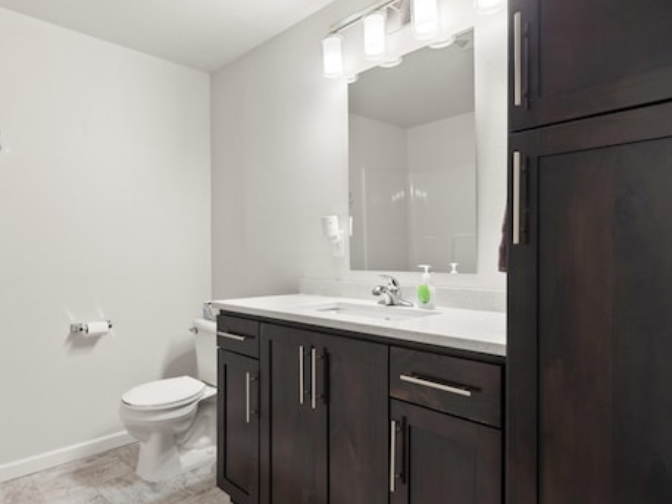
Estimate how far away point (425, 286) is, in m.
1.886
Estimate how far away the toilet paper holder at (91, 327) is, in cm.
263.3
